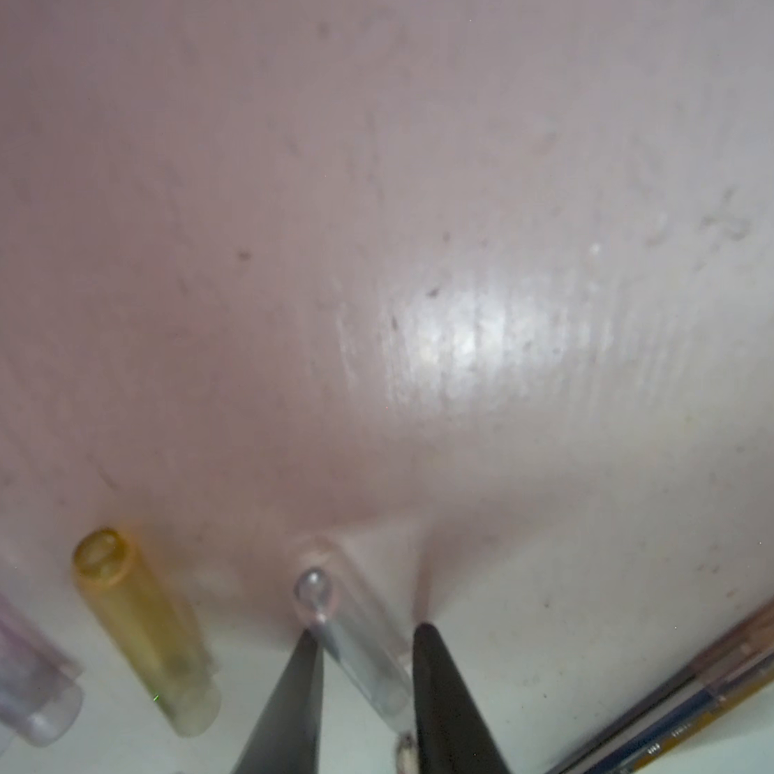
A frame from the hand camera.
Q1. to reach the colourless cap at pixel <362, 662> the gripper should move how much each direction in its frame
Measure in mm. Answer in JSON. Use signs: + is right and down and forward.
A1. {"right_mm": -1, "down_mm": 8, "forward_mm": 3}

